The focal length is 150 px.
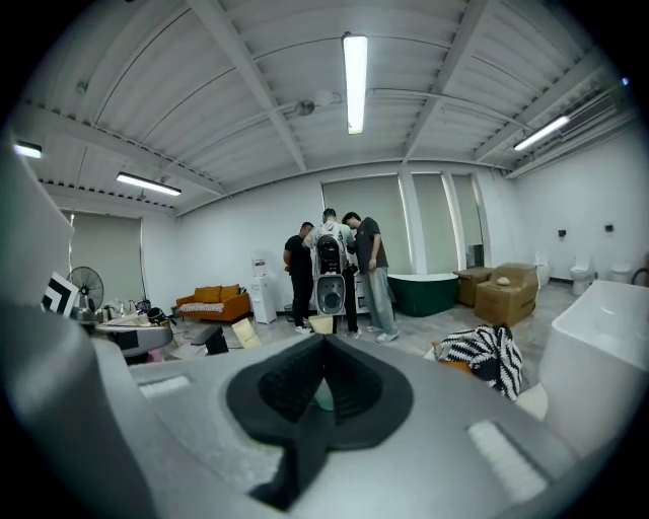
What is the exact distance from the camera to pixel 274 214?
2.980 m

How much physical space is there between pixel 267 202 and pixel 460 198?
4184 mm

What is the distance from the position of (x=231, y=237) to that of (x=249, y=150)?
74.26 inches

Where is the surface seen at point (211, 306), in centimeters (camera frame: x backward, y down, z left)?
(-260.0, 96.0, 230.4)

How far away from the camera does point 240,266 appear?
307.1cm

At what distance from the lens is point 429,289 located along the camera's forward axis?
6.592ft

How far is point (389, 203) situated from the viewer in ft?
9.165

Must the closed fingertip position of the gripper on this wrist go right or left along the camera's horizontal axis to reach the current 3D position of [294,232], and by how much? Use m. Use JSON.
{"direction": "left", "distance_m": 0.601}

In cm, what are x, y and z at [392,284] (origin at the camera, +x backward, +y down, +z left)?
(-227.3, 39.7, -105.7)

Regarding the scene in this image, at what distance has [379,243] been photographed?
5.477 ft

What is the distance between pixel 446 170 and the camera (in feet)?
8.206

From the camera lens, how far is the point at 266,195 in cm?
299.4

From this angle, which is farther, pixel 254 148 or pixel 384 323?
pixel 254 148

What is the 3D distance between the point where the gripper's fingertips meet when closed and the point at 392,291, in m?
2.541

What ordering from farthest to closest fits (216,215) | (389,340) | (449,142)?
(216,215)
(449,142)
(389,340)

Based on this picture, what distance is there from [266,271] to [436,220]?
3.549m

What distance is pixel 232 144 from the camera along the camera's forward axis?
5.819ft

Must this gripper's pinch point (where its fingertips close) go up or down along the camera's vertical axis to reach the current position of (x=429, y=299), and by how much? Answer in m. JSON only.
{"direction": "down", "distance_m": 0.561}

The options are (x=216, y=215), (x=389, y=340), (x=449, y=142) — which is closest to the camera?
(x=389, y=340)

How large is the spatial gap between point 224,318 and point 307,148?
3.392 metres

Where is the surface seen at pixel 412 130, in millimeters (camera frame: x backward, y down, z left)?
(-1833, -2080, -1395)

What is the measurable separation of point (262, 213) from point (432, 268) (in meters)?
3.638

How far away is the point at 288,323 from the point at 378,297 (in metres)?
1.721

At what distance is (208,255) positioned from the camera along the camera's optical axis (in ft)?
10.445

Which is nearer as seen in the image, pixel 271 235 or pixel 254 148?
pixel 254 148

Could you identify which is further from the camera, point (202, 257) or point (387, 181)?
point (202, 257)

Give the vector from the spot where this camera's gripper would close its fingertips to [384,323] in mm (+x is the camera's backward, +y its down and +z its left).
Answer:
(-1519, 695, -690)
